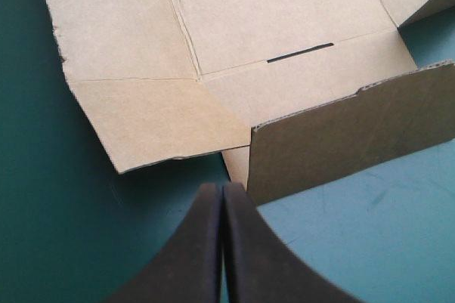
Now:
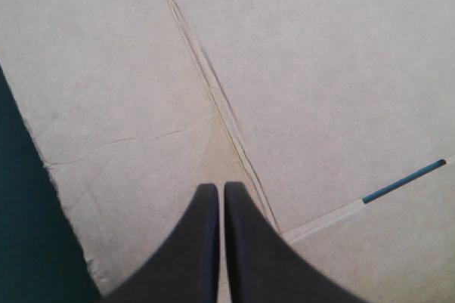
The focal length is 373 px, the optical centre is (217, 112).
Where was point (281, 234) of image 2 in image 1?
[202, 75]
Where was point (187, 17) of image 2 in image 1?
out of view
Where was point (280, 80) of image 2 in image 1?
out of view
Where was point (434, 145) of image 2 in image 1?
[325, 33]
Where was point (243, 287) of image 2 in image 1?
on the gripper
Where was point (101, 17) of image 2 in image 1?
out of view
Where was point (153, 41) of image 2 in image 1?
out of view
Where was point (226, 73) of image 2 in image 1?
out of view
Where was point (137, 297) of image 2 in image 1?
on the gripper
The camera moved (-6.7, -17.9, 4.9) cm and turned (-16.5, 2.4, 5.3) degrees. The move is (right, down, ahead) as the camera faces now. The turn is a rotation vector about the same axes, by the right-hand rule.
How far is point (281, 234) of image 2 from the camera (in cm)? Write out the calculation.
Match in image 1: (202, 75)
Lens distortion: small
With the camera's turn undone = (202, 75) rotated by (16.5, -2.4, -5.3) degrees = (176, -38)
Disparity in y = -38 - 234 = -272 px
Pixels from centre = -38 - 112 = -150 px
Depth = (focal length * move down - pixels from centre * move ahead) / disparity = (373 * (-17.9) - (-150) * 4.9) / (-272) = (-6676.7 - (-735)) / (-272) = -5941.7 / (-272) = 21.8 cm
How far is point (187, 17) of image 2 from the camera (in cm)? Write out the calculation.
Match in image 1: out of view, so can't triangulate
Depth ~ 22.8 cm
